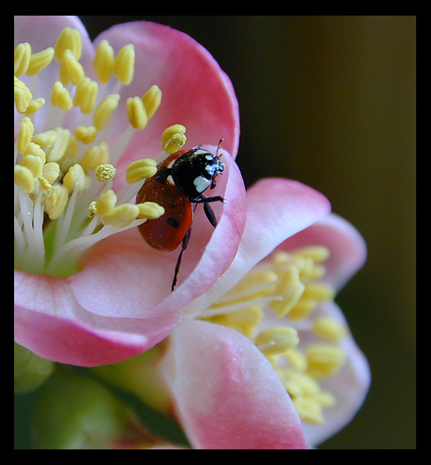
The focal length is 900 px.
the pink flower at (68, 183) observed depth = 57mm
